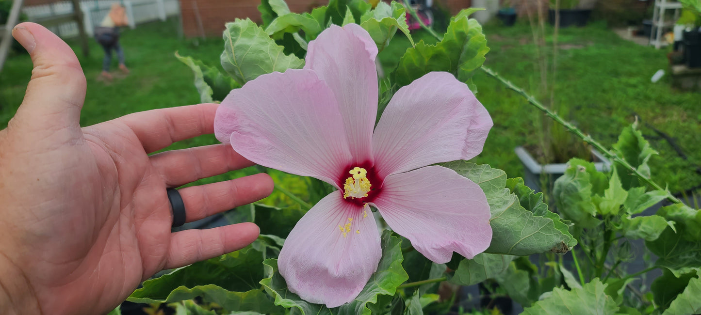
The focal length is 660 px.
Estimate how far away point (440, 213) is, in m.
0.437
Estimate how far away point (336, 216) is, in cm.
46.6
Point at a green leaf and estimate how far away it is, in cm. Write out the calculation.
Position in the image: (514, 217)
Edge pixels: (455, 161), (565, 252)
Size in pixels = √((565 − 455)² + (252 − 161)²) = 143 px
True size ≈ 9.4 cm
Depth = focal length × true size ÷ size in pixels = 660 × 9.4 ÷ 143 = 43.4 cm
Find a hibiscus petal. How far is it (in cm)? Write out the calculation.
Position in the image: (349, 81)
Edge pixels: (335, 25), (368, 160)
Size in pixels = √((368 − 335)² + (160 − 25)²) = 139 px
True size ≈ 9.4 cm
Depth = focal length × true size ÷ size in pixels = 660 × 9.4 ÷ 139 = 44.6 cm
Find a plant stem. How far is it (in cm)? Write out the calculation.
Position in the image: (579, 133)
Edge pixels: (482, 66), (680, 203)
Size in pixels = √((680 − 482)² + (203 − 66)²) = 241 px
True size ≈ 19.6 cm
Depth = focal length × true size ÷ size in pixels = 660 × 19.6 ÷ 241 = 53.7 cm
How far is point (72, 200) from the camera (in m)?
0.488
